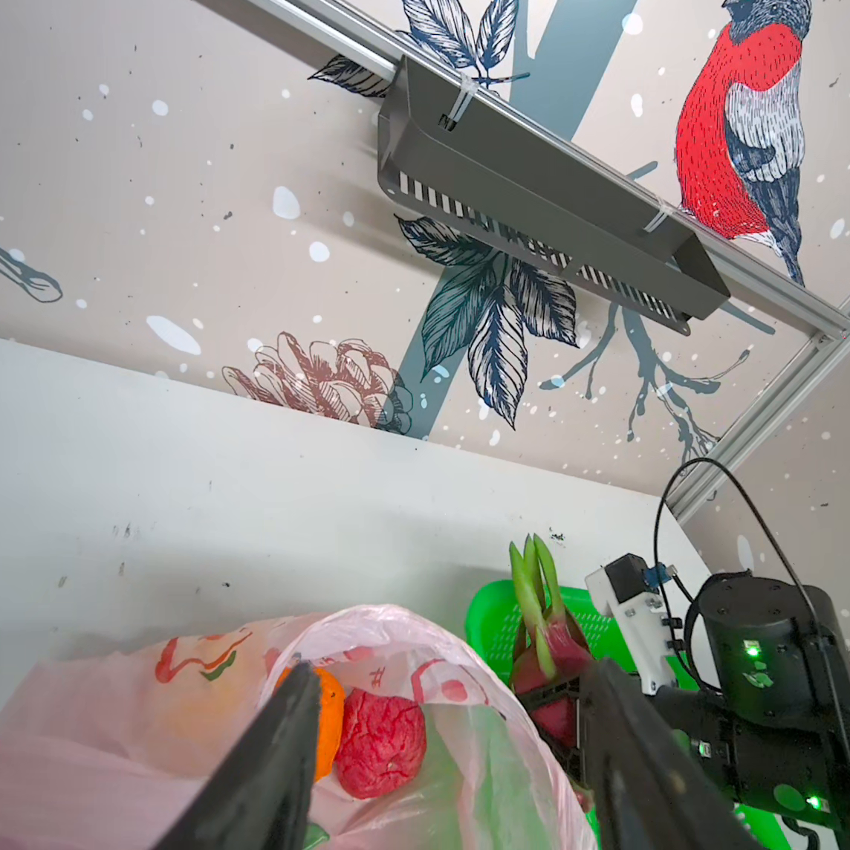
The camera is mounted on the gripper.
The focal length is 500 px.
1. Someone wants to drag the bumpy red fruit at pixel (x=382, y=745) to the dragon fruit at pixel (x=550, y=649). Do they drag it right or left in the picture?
right
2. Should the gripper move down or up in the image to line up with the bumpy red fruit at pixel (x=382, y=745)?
down
